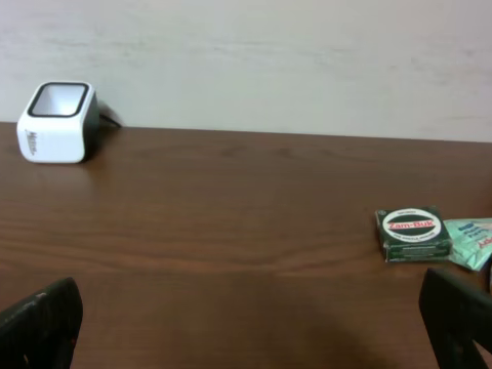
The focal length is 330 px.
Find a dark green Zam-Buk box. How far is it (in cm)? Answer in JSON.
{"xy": [416, 241], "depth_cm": 33.8}
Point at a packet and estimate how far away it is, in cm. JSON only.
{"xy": [487, 236], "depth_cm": 34.7}
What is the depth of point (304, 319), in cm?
28.3
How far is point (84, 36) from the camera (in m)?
0.534
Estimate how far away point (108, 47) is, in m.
0.544
